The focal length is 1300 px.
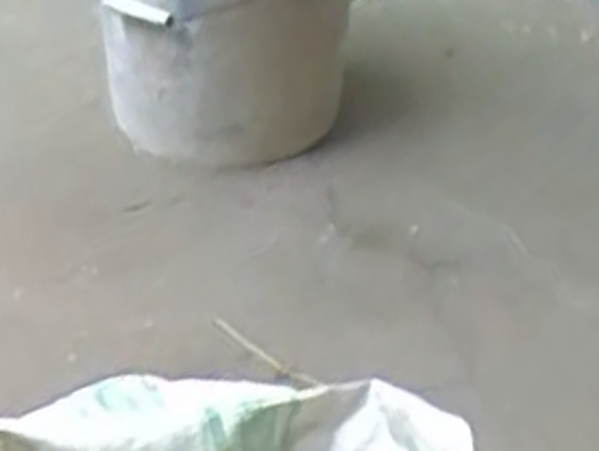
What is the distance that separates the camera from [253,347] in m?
1.121

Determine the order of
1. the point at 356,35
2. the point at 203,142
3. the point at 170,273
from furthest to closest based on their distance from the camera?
the point at 356,35 → the point at 203,142 → the point at 170,273

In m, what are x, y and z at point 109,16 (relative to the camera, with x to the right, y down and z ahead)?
(-0.185, -0.205, 1.263)

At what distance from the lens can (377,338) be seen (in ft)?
3.872

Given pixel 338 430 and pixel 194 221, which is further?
pixel 194 221

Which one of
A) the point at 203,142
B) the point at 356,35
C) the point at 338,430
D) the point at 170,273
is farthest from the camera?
the point at 356,35

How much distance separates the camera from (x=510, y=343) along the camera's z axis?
3.946 feet

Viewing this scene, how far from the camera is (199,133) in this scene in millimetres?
1311

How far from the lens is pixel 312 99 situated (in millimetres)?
1332

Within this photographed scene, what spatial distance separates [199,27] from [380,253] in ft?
0.909

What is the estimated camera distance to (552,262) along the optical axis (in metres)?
1.264

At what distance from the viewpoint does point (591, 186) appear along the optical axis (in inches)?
53.75

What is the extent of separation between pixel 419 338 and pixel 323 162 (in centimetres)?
25.7

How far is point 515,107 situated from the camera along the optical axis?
4.882 ft

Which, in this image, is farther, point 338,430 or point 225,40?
point 225,40

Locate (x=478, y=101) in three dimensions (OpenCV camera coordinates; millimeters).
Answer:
(204, -142, 1495)

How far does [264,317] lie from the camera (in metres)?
1.171

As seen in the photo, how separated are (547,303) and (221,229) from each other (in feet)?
1.027

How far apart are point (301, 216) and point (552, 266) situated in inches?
9.70

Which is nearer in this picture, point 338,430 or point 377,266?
point 338,430

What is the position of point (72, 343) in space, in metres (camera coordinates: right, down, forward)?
(-0.205, 0.106, 1.182)

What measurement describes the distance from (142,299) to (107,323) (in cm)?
4.1

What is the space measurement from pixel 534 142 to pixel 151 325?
20.02 inches
